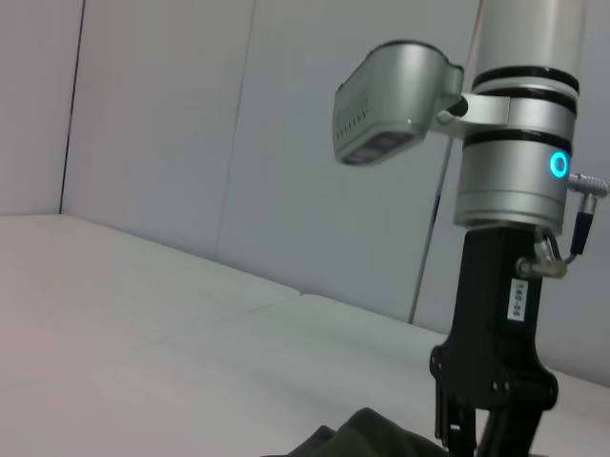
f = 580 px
When you look at this photo, can you tell me which of the two, the spot at (426, 367) or the spot at (493, 130), is positioned farther away from the camera that took it? Use a full sentence.
Out of the spot at (426, 367) and the spot at (493, 130), the one further from the camera is the spot at (426, 367).
whats closer to the camera the spot at (479, 294) or the spot at (314, 366)
Use a full sentence.
Between the spot at (479, 294) and the spot at (314, 366), the lens is nearest to the spot at (479, 294).
Depth to the spot at (420, 363), please. I need it in inches. Use a full sentence.
Along the camera's viewing axis, the spot at (420, 363) is 28.1 inches out.
Depth estimate for the spot at (577, 279), please. I need it in inches. Use a full sentence.
The range from the camera to the spot at (577, 279) is 30.4 inches.
From where this photo was taken, how far away is the spot at (378, 359) (inches)? Use a full sentence.
From where the picture was taken, the spot at (378, 359) is about 27.7 inches away.
Say how far the spot at (577, 279) is from the spot at (420, 363). I need it in inches. Use a full sentence.
The spot at (577, 279) and the spot at (420, 363) are 9.7 inches apart.
